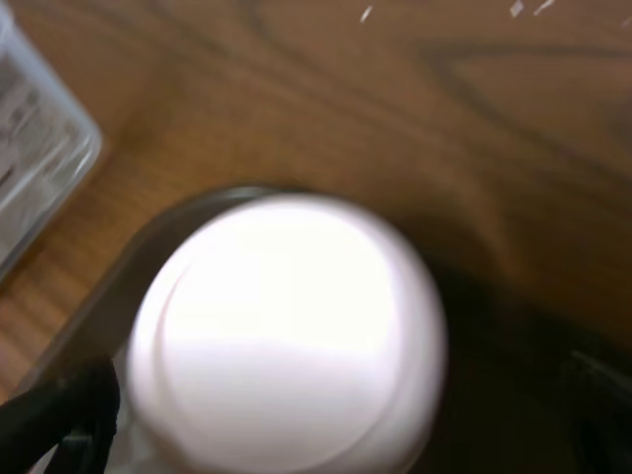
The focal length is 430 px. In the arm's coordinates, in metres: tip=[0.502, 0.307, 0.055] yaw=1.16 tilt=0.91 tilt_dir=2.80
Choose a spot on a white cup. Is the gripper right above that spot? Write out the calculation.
White cup: pixel (279, 328)
Spot straight below the gripper: (340, 391)
Error right in the picture ≈ -0.009 m
Error up in the picture ≈ 0.007 m
Picture right, in the arm's axes = (cos(yaw), sin(yaw)) = (cos(1.16), sin(1.16)) = (0.399, 0.917)
Picture up, in the arm's axes = (-sin(yaw), cos(yaw)) = (-0.917, 0.399)
Move = error right × picture right + error up × picture up = -0.009 × (0.399, 0.917) + 0.007 × (-0.917, 0.399) = (-0.010, -0.005) m
Goal = tip + move = (0.502, 0.307) + (-0.010, -0.005) = (0.492, 0.302) m
Length of the move = √((-0.010)² + (-0.005)²) = 0.011 m
Lined up (within 0.02 m)? 0.011 < 0.02, so yes
